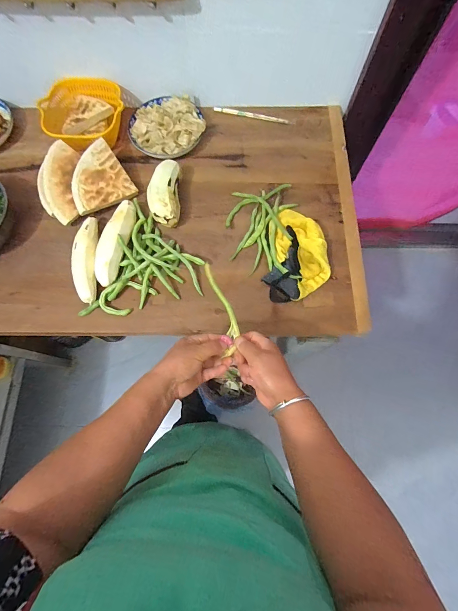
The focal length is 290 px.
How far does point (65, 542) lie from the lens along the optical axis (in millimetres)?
266

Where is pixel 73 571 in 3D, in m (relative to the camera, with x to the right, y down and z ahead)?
(-0.102, 0.175, 0.194)

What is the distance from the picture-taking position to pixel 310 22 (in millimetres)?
632

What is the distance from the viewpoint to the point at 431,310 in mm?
1269

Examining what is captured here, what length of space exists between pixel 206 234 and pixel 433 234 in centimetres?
140.4

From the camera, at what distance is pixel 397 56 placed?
0.619m

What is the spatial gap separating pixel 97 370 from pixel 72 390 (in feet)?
0.380

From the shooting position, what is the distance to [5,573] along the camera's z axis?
0.198m

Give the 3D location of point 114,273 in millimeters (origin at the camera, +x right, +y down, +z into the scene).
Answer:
(-229, -63, 586)

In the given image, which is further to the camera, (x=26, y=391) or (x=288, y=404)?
(x=26, y=391)

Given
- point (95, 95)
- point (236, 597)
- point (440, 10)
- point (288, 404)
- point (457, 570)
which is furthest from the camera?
point (457, 570)

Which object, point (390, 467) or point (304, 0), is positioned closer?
point (304, 0)

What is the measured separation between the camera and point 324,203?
2.161 feet

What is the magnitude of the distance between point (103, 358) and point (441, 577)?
1501 millimetres

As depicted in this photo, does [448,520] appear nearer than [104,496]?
No

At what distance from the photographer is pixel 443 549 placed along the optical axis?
3.524ft

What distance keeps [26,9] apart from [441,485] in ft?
5.941

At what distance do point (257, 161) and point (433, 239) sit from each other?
125.7cm

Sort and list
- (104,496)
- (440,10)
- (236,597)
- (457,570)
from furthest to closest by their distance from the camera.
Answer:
1. (457,570)
2. (440,10)
3. (104,496)
4. (236,597)

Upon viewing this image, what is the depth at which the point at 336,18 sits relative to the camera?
0.609 m

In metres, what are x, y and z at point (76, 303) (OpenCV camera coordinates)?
(-0.303, -0.003, 0.586)

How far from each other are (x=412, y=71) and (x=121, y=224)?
72.5cm

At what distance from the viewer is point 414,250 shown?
4.349 feet
